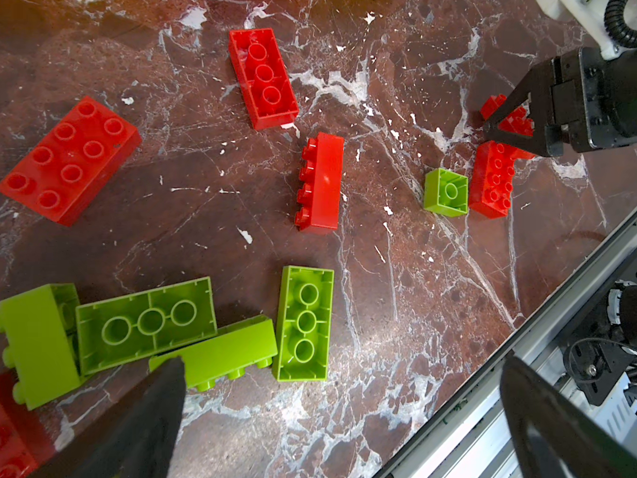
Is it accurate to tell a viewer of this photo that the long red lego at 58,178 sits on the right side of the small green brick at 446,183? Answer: no
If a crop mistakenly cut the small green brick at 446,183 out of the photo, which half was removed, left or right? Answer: right
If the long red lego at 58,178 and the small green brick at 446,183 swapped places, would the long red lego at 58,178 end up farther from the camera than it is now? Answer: yes
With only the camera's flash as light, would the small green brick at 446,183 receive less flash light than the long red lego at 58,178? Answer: yes
